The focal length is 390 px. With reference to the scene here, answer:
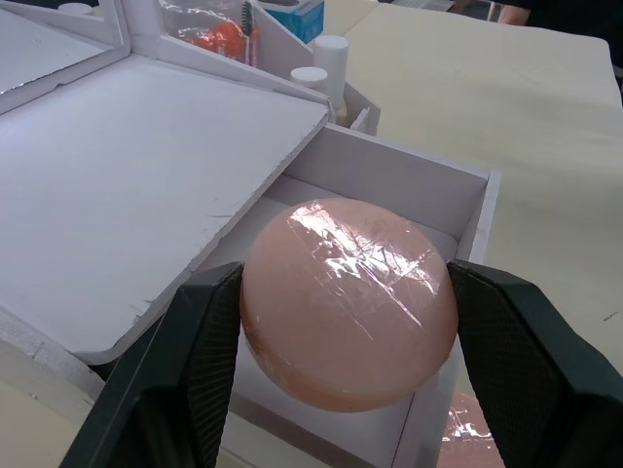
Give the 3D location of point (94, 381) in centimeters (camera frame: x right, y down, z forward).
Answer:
(-5.2, 3.7, 9.4)

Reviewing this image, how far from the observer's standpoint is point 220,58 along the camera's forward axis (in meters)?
0.20

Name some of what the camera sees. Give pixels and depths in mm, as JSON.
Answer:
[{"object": "pink makeup sponge", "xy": [349, 300], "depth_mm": 90}]

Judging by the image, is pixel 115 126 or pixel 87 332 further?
pixel 115 126

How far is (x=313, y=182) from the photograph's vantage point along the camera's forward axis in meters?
0.21

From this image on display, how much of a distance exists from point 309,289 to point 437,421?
1.90 inches

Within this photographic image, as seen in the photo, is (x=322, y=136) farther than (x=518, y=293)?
Yes

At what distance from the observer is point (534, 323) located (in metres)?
0.07

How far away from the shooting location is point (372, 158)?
7.42 inches

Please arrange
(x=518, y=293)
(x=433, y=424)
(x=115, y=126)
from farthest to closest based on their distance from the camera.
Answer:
1. (x=115, y=126)
2. (x=433, y=424)
3. (x=518, y=293)

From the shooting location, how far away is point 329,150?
197 millimetres

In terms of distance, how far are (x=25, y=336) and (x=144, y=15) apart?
0.18 metres

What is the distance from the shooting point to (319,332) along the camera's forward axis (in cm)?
8.6

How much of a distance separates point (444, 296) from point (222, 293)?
5.4 cm

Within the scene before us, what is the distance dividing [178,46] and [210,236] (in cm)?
13.8

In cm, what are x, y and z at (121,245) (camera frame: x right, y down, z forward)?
(-6.1, 0.4, 12.4)

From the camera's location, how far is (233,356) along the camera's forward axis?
9.3cm

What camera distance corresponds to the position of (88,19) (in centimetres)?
19.7
